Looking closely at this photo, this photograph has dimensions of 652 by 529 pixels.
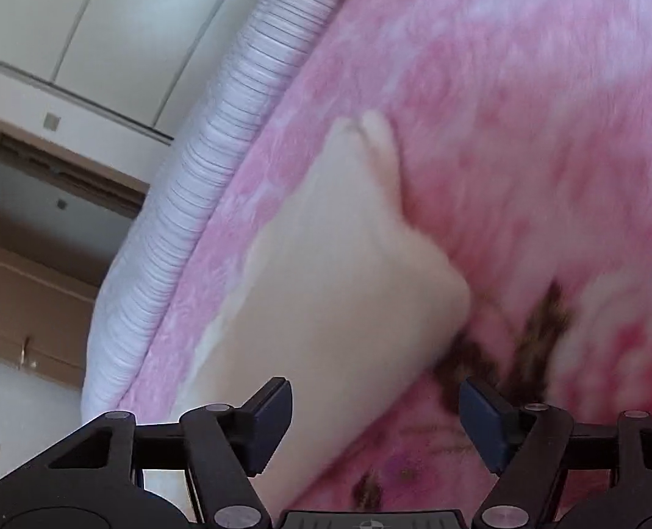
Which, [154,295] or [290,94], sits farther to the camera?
[154,295]

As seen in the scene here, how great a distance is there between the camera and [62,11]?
1758 mm

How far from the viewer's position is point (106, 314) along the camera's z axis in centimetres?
109.6

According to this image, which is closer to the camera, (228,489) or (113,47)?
(228,489)

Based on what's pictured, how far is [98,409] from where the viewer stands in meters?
1.124

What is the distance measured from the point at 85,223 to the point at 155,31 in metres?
2.073

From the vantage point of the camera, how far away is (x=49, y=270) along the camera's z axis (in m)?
2.574

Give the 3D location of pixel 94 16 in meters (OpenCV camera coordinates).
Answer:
(-1.190, -1.229, 1.817)

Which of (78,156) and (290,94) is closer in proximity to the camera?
(290,94)

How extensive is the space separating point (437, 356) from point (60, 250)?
4080 millimetres

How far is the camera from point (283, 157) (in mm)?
642

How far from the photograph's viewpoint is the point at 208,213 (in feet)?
2.842

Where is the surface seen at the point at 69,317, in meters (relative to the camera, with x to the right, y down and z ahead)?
(-1.547, 0.306, 2.413)

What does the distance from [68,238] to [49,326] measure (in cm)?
149.2

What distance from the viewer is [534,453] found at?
0.231ft

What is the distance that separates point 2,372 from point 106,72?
1.654 metres

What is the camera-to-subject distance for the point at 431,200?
0.286 m
